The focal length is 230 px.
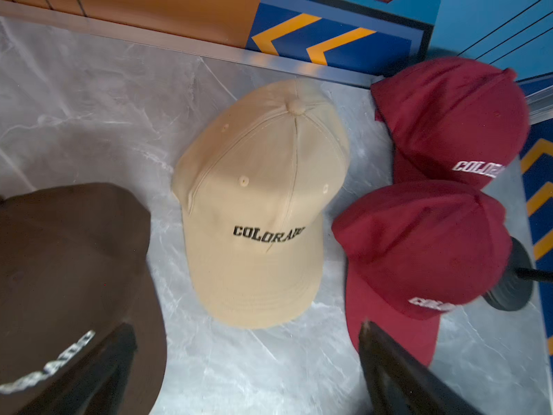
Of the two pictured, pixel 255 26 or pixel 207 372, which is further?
pixel 255 26

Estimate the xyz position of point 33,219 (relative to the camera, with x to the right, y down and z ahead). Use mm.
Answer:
(-158, 8, 132)

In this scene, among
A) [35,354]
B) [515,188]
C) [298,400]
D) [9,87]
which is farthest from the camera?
[515,188]

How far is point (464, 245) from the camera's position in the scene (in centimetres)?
25.7

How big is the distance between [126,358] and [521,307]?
0.57 metres

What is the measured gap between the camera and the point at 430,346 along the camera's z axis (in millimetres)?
343

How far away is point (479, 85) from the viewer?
31.4 cm

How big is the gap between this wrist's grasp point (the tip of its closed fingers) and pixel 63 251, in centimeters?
13.6

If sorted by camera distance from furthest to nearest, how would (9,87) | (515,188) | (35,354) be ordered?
1. (515,188)
2. (9,87)
3. (35,354)

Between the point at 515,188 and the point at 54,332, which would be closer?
the point at 54,332

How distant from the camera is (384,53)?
37.0 cm

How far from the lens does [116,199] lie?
0.17 meters

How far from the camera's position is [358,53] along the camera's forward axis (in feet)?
1.20

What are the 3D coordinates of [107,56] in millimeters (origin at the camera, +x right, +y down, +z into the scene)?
(-195, -163, 243)

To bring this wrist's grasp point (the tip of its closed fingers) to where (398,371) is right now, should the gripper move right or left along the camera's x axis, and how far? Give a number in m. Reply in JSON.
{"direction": "right", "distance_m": 0.051}

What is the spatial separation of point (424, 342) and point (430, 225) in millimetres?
168

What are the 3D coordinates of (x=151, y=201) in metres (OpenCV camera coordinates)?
(-0.142, -0.007, 0.247)

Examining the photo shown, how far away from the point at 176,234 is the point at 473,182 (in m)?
0.39

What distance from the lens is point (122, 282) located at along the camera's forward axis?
19.0 centimetres

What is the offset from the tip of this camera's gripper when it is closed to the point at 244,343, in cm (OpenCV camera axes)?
(-2.7, 10.0, 17.5)

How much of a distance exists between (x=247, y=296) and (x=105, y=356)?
8.22 inches

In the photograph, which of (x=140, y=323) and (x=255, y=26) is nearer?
(x=140, y=323)

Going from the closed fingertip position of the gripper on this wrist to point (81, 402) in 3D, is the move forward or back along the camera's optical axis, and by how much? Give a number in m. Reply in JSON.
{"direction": "back", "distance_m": 0.038}

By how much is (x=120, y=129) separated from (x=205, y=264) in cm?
17.2

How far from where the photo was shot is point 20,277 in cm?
12.3

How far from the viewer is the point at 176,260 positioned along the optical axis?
25.1 centimetres

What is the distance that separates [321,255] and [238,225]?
0.14 meters
